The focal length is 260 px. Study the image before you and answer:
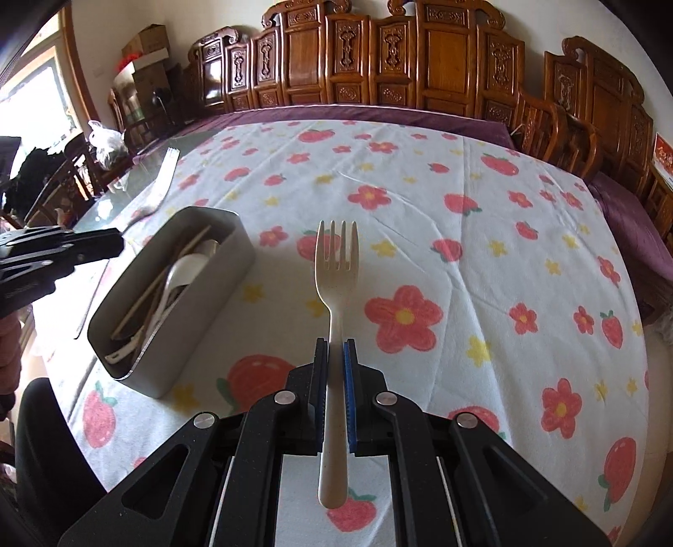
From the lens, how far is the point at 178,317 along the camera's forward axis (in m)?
0.20

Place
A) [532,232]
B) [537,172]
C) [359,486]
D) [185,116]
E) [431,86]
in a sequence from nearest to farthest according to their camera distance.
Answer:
[359,486], [532,232], [537,172], [431,86], [185,116]

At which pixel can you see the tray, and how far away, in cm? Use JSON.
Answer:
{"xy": [202, 307], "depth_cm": 22.1}

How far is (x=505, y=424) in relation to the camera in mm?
151

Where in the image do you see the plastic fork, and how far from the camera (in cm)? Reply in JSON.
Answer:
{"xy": [336, 284], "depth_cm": 14.7}

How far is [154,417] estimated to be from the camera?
0.18 m

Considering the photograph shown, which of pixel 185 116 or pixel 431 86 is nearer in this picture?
pixel 431 86

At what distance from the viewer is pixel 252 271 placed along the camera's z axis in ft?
0.90

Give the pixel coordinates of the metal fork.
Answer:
(162, 181)

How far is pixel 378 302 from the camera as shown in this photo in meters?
0.23

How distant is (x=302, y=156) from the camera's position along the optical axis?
0.43m

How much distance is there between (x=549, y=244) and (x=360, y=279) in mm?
263

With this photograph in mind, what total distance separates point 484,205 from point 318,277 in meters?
0.29

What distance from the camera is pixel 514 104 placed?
697mm

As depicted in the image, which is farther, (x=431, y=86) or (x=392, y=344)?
(x=431, y=86)

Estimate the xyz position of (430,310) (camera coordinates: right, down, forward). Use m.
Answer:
(0.086, 0.024, 0.223)

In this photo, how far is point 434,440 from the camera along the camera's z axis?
6.4 cm

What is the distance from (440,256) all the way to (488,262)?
0.187 ft

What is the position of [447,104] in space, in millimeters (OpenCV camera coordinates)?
(494, -784, 853)

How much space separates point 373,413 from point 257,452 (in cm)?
3.9
